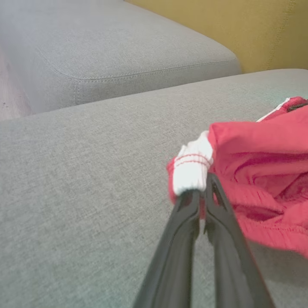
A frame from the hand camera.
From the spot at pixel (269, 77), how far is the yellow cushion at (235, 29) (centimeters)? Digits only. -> 37.7
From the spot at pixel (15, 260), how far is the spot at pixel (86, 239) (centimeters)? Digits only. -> 3.9
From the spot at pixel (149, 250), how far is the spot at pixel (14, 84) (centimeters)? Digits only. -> 124.7
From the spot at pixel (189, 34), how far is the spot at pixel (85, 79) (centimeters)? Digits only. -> 41.2
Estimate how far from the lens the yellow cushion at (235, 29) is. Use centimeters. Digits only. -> 68.7
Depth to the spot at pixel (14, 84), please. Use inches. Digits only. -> 44.6
